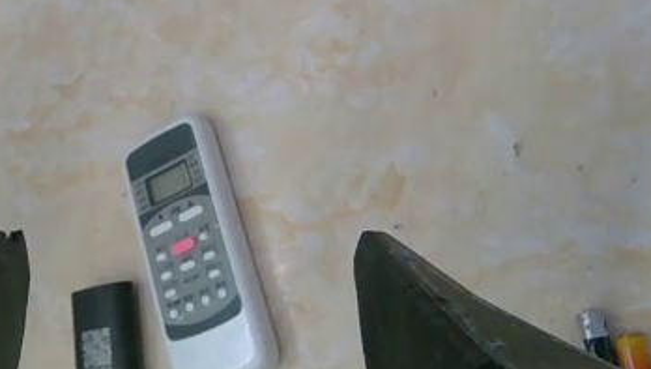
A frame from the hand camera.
### What's the camera's distance to pixel <128, 8> (inches)? Reply in plain English.
Roughly 18.1 inches from the viewpoint.

### Of pixel <17, 27> and pixel <10, 281>, which sits deeper in the scene? Reply in plain English.
Pixel <17, 27> is further away.

### From the camera, how far is pixel <158, 188> (inches)? Reply in plain English.
It's about 15.9 inches away.

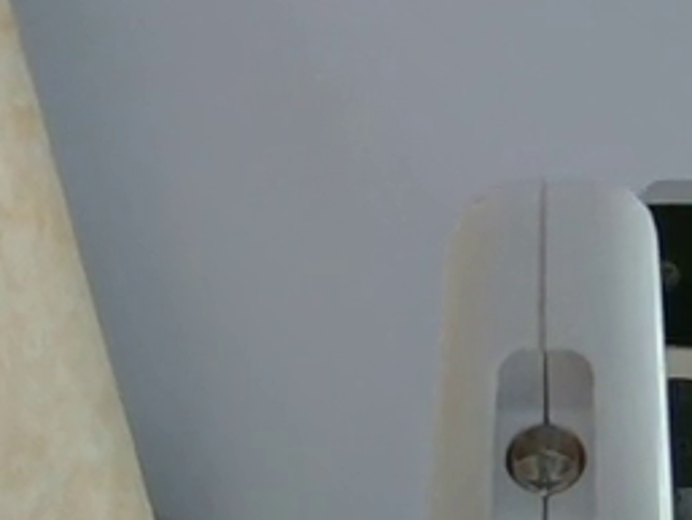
### What's the camera's distance to pixel <585, 462> (inches)? Reply in plain English.
Roughly 2.9 inches from the viewpoint.

### Of pixel <486, 316> and pixel <399, 432>, which sits deeper in the scene? Reply in plain English.
Pixel <399, 432> is further away.

### From the camera, how far is pixel <152, 453> (inches)? Reply in plain English.
It's about 33.6 inches away.

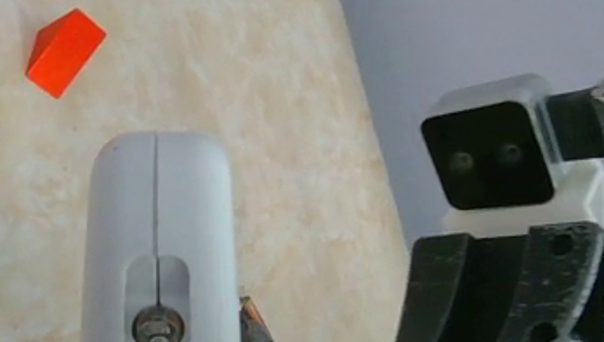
### What's the camera's distance to pixel <280, 72> (inches)? Reply in plain English.
Roughly 26.7 inches from the viewpoint.

### Of pixel <125, 127> and pixel <101, 219>, which sits deeper in the scene? Reply in plain English.
Pixel <125, 127> is further away.

### From the camera, how far is pixel <170, 214> (inches)? Reply in plain English.
It's about 3.3 inches away.

